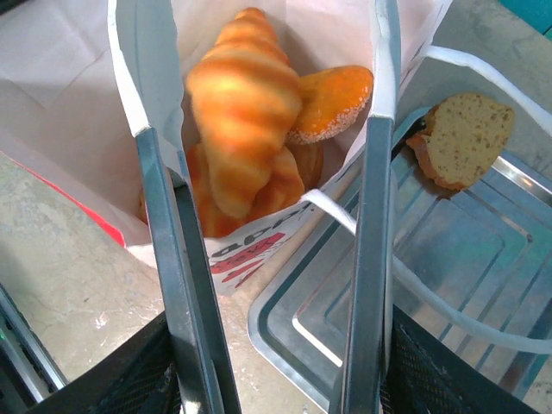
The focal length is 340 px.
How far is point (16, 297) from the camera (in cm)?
36.3
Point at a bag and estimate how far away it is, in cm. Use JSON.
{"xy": [64, 125], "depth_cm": 19.0}
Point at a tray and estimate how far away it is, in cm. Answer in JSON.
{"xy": [478, 246], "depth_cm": 37.4}
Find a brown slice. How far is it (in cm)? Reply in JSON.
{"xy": [464, 137], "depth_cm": 37.4}
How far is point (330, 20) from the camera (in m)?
0.25
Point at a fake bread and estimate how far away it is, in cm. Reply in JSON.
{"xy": [336, 94], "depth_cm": 25.4}
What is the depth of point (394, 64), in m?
0.10
